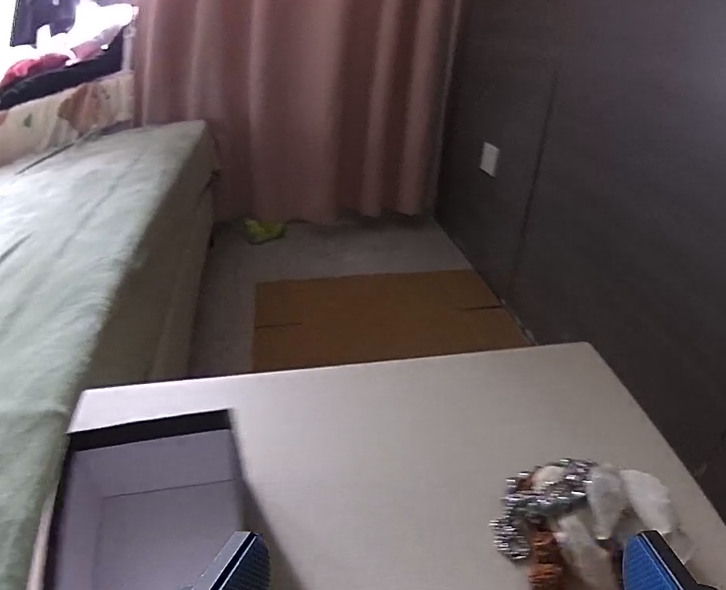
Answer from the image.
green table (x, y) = No green table in this image.
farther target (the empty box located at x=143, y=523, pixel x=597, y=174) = Pixel x=597, y=174.
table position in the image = x=409, y=562
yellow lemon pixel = No yellow lemon visible.
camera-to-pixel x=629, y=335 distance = 782 millimeters.
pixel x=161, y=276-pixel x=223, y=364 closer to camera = Pixel x=161, y=276.
